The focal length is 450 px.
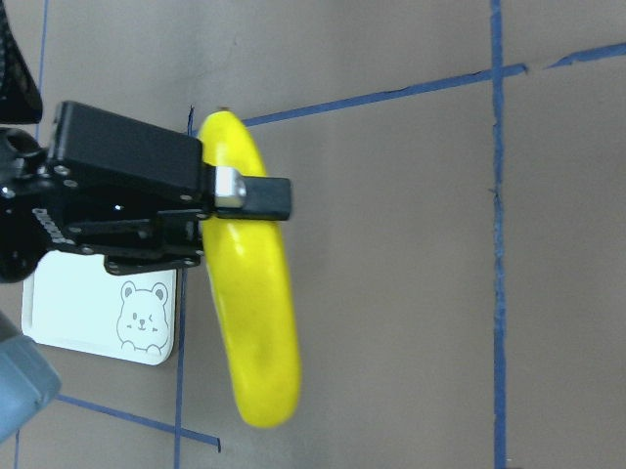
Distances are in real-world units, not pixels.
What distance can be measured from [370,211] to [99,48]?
0.579 metres

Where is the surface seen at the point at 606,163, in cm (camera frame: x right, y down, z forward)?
(23.9, -5.7, 36.8)

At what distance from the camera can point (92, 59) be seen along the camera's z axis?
0.763 meters

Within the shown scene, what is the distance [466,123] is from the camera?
1.410 ft

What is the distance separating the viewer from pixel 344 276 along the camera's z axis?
48.5cm

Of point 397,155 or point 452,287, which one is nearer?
point 452,287

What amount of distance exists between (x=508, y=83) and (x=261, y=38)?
310mm

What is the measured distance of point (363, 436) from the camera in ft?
1.510

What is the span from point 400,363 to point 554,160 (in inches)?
9.20

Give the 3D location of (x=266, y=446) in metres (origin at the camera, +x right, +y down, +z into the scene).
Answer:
(-0.055, 0.246, 0.521)

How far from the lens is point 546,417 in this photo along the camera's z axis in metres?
0.377

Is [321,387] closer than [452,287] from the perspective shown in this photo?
No

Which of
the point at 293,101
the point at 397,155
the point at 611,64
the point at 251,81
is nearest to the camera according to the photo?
the point at 611,64

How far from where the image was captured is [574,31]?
38.7 centimetres

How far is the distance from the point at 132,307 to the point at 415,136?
1.530 feet

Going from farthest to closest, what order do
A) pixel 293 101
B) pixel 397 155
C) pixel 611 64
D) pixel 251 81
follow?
pixel 251 81 → pixel 293 101 → pixel 397 155 → pixel 611 64

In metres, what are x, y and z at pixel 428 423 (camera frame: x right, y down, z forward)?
(0.108, 0.180, 0.427)

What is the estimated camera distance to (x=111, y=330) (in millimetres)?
677

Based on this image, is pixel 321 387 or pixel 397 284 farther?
pixel 321 387

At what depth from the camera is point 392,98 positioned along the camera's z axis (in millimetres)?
471

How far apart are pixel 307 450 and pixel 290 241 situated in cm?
23.0

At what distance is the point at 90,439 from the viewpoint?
68.7 centimetres

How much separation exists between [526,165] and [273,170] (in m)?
0.279
